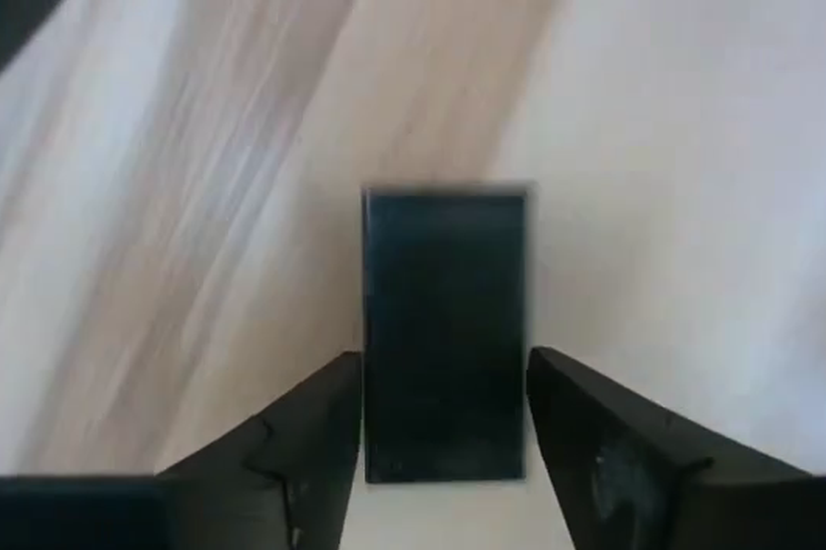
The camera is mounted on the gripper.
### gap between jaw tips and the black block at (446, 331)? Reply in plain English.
Approximately 1.1 centimeters.

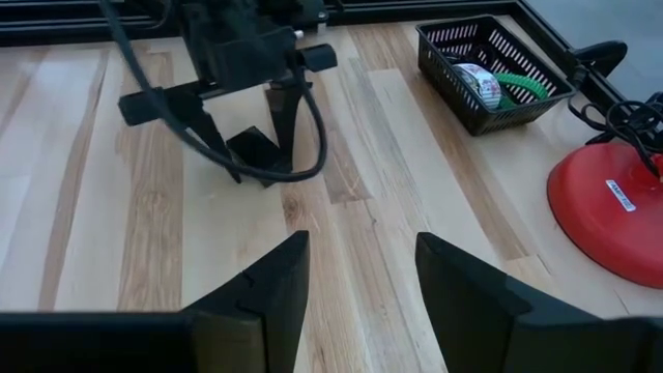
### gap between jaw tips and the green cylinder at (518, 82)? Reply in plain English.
Approximately 34.6 centimeters.

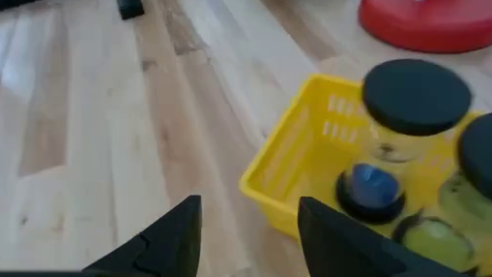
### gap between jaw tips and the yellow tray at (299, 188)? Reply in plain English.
Approximately 13.6 centimeters.

